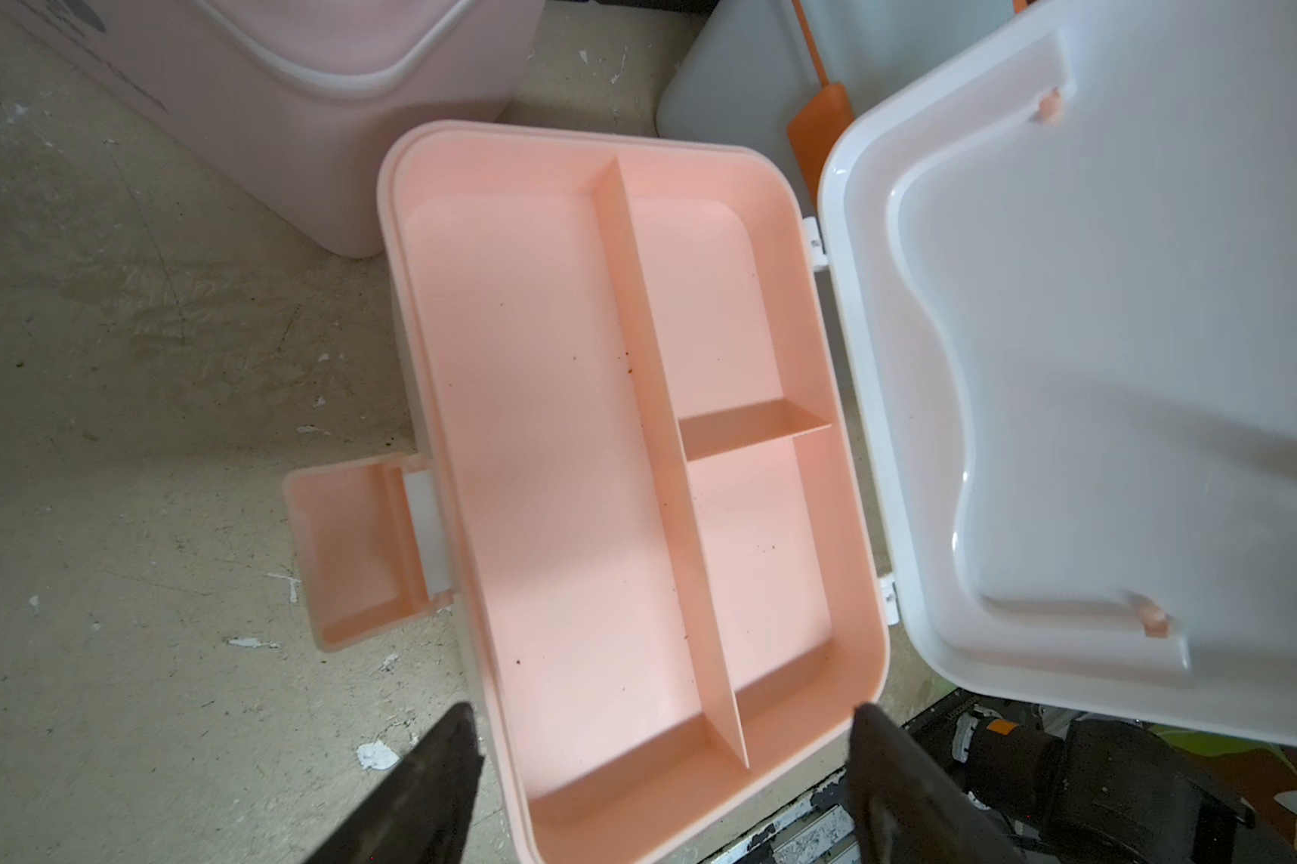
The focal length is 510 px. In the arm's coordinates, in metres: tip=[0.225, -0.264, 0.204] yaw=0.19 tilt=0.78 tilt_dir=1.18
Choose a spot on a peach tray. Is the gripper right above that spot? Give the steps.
Peach tray: at (616, 353)
Where the gripper would land: (540, 647)
Error right in the image ≈ 0.024 m
Error up in the image ≈ 0.099 m
Image right, in the arm's axes = (cos(yaw), sin(yaw)) = (cos(0.19), sin(0.19)) = (0.982, 0.189)
Image up, in the arm's axes = (-sin(yaw), cos(yaw)) = (-0.189, 0.982)
Move = error right * image right + error up * image up = 0.024 * (0.982, 0.189) + 0.099 * (-0.189, 0.982) = (0.005, 0.102) m
Target = tip + move = (0.225, -0.264) + (0.005, 0.102) = (0.230, -0.162) m
Length of the move = sqrt(0.005^2 + 0.102^2) = 0.102 m
Lined up (within 0.02 m)? 0.102 >= 0.02, so no
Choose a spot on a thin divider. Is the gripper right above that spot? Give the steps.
Thin divider: at (610, 196)
Where the gripper would land: (540, 647)
Error right in the image ≈ 0.014 m
Error up in the image ≈ 0.149 m
Image right, in the arm's axes = (cos(yaw), sin(yaw)) = (cos(0.19), sin(0.19)) = (0.982, 0.189)
Image up, in the arm's axes = (-sin(yaw), cos(yaw)) = (-0.189, 0.982)
Move = error right * image right + error up * image up = 0.014 * (0.982, 0.189) + 0.149 * (-0.189, 0.982) = (-0.014, 0.149) m
Target = tip + move = (0.225, -0.264) + (-0.014, 0.149) = (0.211, -0.115) m
Length of the move = sqrt((-0.014)^2 + 0.149^2) = 0.150 m
Lined up (within 0.02 m)? 0.150 >= 0.02, so no
